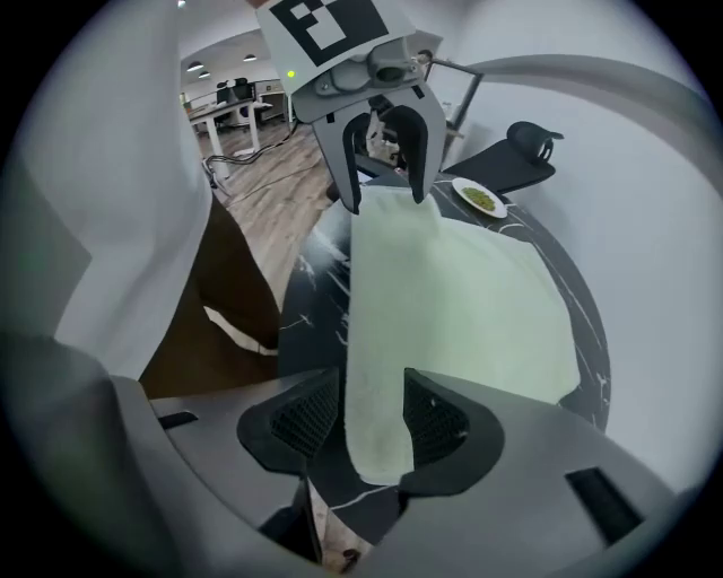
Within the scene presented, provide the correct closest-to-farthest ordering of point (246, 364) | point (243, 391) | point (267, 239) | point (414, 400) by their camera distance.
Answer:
point (243, 391) < point (414, 400) < point (246, 364) < point (267, 239)

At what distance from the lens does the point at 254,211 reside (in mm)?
1138

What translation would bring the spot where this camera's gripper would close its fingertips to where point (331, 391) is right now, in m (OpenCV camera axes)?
(-0.016, 0.010, -0.013)

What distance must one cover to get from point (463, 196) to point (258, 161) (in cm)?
237.0

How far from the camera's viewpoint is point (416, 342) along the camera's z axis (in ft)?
0.517

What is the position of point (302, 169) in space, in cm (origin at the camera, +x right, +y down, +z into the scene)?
(-71.0, -124.5, 152.6)

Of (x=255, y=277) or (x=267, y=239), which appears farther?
(x=267, y=239)

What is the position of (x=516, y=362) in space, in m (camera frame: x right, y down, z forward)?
(0.183, 0.094, 0.162)

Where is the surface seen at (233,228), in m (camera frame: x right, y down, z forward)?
(-0.237, -0.103, 0.242)

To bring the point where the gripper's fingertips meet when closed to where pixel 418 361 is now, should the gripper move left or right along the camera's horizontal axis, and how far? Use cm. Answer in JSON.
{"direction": "right", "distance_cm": 5.3}

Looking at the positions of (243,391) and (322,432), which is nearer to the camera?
(243,391)

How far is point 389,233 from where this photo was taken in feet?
0.722

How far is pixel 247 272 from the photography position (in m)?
0.318

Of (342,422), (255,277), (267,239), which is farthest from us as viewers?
(267,239)

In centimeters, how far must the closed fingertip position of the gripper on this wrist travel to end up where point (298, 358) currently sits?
6.2

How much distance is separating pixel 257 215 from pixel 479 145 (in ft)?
6.566

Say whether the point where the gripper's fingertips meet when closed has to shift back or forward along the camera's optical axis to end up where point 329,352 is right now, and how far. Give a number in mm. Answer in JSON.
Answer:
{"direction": "forward", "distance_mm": 37}

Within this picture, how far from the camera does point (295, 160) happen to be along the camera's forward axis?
1626 millimetres

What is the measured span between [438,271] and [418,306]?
0.196ft

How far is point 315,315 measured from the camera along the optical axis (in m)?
0.157

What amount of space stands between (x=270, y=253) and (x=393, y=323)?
1.076m

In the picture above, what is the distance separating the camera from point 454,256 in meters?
0.224

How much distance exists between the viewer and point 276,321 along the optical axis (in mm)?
554

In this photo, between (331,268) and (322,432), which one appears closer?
(322,432)

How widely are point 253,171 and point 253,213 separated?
860 mm

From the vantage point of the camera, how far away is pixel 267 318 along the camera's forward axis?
1.579ft

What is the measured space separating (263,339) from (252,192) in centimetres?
143.5
